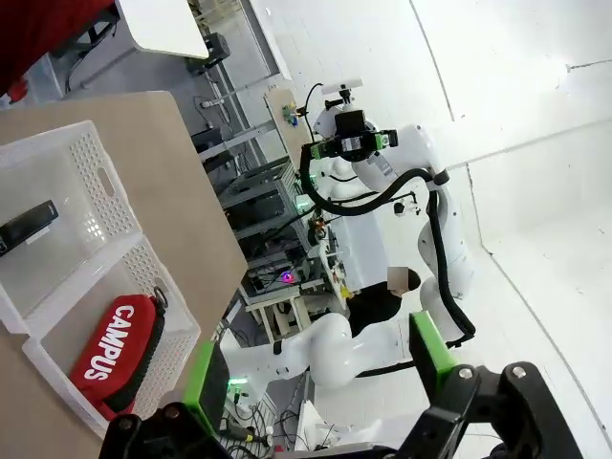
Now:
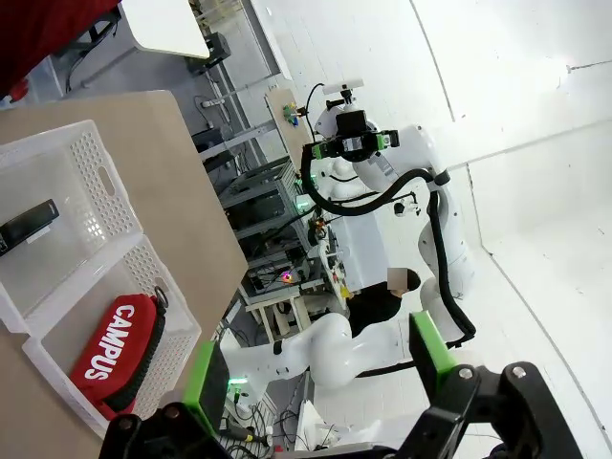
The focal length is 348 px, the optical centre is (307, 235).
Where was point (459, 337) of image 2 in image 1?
[459, 336]
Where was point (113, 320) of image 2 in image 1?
[112, 321]
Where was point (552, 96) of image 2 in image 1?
[551, 95]
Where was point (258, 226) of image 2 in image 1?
[258, 226]
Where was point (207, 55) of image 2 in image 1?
[206, 56]
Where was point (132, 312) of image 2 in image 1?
[131, 312]
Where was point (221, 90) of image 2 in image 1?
[220, 90]
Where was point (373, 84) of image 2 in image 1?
[373, 84]
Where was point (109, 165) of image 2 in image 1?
[108, 166]
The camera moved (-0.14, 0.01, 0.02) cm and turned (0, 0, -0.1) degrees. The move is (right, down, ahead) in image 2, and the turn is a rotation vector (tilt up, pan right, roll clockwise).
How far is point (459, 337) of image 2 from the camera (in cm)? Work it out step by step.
Same point in image 1: (459, 336)
Lens distortion: too large to triangulate
Depth by eye ≈ 74.2 cm
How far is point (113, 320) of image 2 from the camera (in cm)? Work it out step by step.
Same point in image 1: (112, 321)
Lens distortion: too large to triangulate
Depth by eye ≈ 46.6 cm
